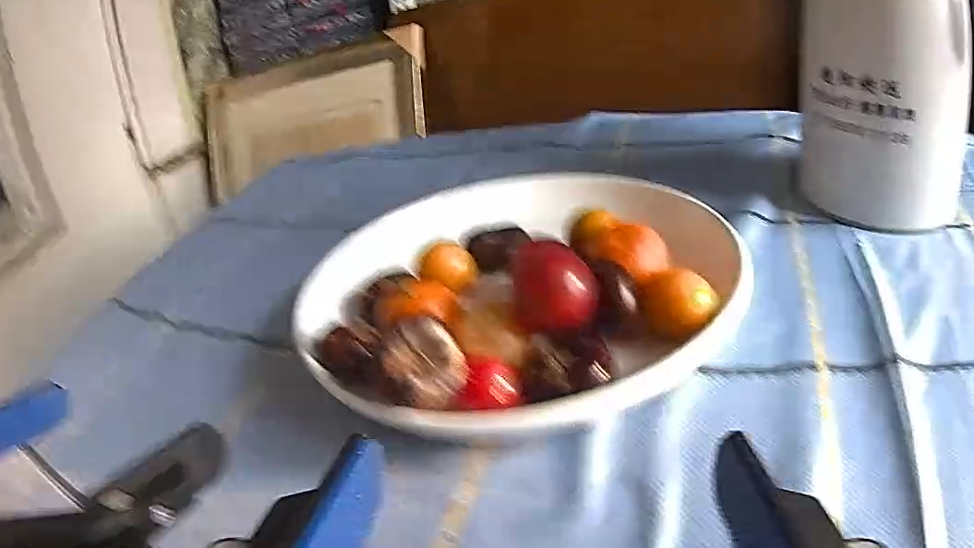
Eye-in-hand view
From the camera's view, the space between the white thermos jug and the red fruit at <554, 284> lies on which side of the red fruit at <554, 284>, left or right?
right

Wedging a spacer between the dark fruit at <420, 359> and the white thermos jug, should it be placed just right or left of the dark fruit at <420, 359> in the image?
right

